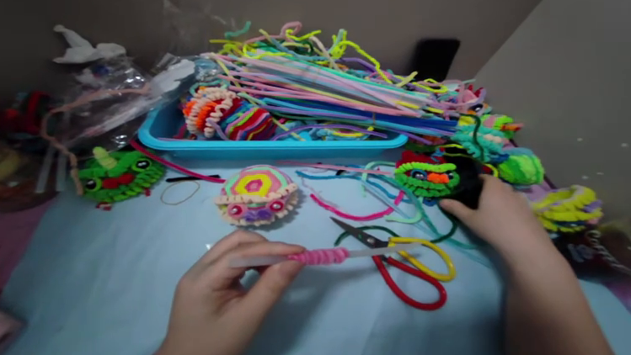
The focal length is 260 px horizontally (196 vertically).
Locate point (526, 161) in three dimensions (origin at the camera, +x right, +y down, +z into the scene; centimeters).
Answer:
(31.3, -3.2, 38.3)

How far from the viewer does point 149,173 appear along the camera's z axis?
35.7cm

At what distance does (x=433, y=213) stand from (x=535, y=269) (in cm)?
13.8

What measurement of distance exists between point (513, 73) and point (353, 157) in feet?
1.250

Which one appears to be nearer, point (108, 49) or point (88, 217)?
point (88, 217)

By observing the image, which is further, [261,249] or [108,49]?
[108,49]

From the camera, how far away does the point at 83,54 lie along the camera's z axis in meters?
0.383

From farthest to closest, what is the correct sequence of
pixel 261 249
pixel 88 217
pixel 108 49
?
pixel 108 49
pixel 88 217
pixel 261 249

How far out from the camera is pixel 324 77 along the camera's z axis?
14.53 inches

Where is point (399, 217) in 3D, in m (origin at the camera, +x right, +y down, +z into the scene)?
(0.114, 0.067, 0.377)

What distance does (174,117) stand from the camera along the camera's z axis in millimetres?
387

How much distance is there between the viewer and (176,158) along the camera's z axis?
399 mm

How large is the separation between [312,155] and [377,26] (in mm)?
1001

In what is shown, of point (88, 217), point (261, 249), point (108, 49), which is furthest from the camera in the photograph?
point (108, 49)

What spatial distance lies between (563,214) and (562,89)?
0.287 meters

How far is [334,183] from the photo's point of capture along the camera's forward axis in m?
0.397

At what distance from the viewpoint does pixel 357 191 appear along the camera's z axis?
39.4 cm

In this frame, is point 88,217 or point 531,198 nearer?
point 88,217

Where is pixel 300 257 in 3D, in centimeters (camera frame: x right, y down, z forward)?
(-1.0, 7.6, 22.3)

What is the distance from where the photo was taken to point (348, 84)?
368mm

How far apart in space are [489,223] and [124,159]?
17.29 inches

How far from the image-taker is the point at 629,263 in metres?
0.290

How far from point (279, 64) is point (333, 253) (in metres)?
0.347
